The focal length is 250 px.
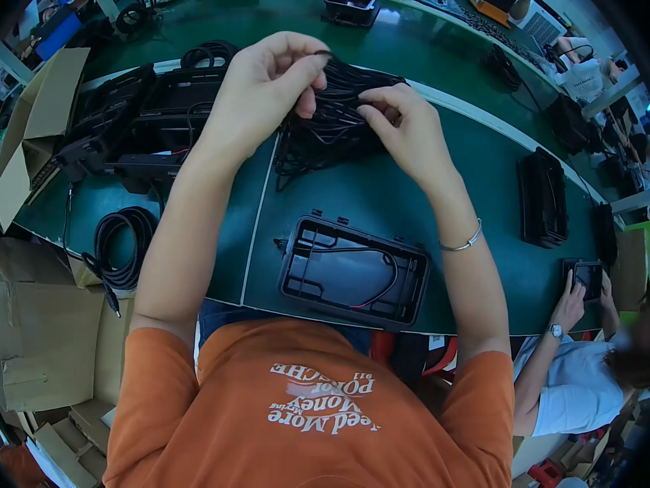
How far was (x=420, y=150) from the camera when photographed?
221 millimetres

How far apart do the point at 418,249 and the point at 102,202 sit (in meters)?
0.538

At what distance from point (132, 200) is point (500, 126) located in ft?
2.353

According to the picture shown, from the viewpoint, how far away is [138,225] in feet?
1.004

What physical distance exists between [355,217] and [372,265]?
0.258ft

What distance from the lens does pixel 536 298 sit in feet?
1.189

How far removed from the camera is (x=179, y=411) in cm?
15.2

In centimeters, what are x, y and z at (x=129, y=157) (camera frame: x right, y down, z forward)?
(-24.8, -11.2, 23.0)

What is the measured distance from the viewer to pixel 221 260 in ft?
1.110

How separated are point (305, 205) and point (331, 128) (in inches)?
4.61

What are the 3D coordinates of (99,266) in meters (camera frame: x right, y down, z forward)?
(-0.367, 0.036, 0.279)

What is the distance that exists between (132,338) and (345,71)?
1.461 ft

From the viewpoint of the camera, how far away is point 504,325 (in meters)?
0.242

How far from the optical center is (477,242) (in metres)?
0.241

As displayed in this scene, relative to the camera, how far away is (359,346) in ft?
1.669

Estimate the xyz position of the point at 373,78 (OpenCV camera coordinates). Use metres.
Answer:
(0.080, -0.260, 0.323)

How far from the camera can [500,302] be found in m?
0.241
